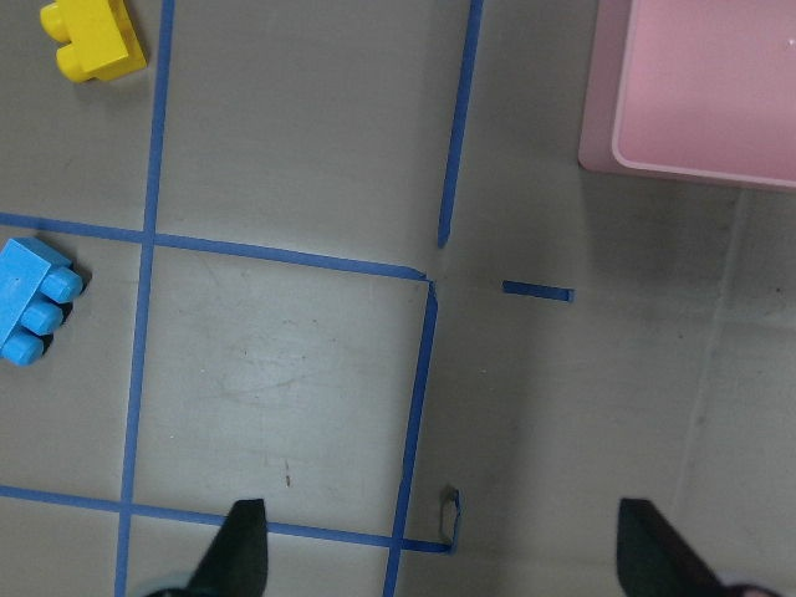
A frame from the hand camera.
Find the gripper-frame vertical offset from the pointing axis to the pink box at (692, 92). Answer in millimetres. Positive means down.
-189

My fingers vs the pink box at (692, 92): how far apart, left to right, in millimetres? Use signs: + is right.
219

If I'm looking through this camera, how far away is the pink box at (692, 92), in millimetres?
462

